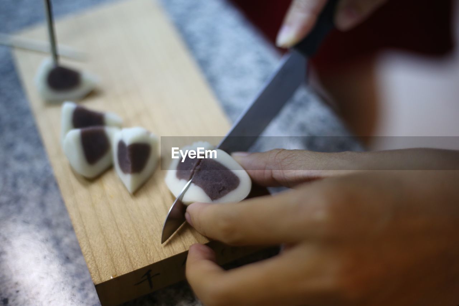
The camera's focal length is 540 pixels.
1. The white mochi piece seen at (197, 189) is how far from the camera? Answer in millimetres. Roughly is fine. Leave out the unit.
250
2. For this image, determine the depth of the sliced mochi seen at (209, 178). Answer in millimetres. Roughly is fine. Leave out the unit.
253
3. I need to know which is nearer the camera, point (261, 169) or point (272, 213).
point (272, 213)
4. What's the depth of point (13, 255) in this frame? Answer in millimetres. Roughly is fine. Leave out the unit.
268
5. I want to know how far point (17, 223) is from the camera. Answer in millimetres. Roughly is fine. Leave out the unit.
281
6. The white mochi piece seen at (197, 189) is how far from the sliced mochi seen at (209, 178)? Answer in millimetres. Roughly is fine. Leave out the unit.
8
